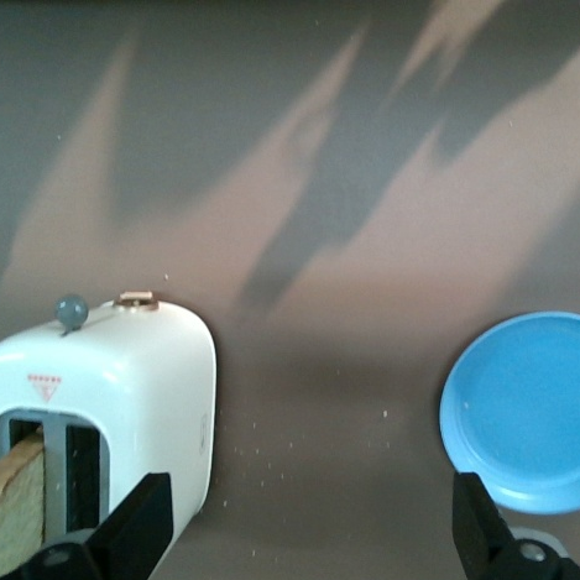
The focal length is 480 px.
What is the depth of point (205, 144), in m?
0.457
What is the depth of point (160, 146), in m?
0.461
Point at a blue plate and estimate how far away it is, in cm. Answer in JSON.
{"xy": [547, 411], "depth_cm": 46.8}
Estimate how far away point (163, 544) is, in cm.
14.5
